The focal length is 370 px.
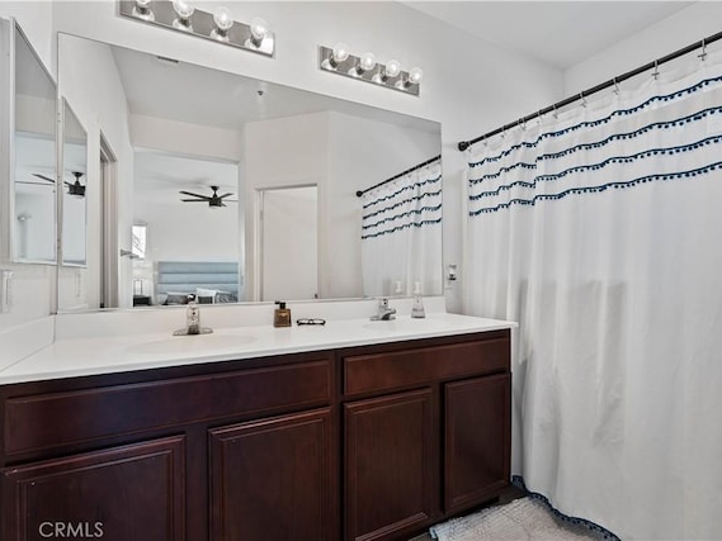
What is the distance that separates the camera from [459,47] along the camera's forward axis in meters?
2.38

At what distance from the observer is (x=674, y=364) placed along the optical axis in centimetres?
138

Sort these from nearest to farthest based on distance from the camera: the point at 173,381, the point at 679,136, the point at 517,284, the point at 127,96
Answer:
the point at 173,381, the point at 679,136, the point at 127,96, the point at 517,284

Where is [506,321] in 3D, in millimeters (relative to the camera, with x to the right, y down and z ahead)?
(798, 277, 2002)

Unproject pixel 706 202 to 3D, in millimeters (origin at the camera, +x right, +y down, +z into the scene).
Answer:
(1213, -241, 1268)

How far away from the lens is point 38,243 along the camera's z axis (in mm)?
1231

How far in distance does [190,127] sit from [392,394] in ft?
4.85

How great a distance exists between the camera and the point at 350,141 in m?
2.05

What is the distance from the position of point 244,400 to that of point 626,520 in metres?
1.60

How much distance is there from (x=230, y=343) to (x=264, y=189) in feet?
2.68

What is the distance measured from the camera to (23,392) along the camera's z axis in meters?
0.99

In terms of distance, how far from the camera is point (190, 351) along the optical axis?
3.99ft

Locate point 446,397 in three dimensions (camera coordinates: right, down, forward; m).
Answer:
(0.37, 0.55, 1.61)

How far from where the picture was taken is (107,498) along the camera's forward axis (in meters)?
1.06

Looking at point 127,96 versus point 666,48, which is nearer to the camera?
point 127,96

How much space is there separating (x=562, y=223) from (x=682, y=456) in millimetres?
1028

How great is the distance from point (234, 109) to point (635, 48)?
2.54 m

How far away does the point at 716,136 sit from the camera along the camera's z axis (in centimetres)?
124

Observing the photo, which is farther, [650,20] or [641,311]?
[650,20]

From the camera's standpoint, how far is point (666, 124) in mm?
1382

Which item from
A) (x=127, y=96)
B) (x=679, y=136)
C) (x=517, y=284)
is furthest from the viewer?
(x=517, y=284)

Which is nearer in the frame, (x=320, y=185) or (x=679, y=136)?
(x=679, y=136)

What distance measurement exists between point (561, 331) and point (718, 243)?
0.70m
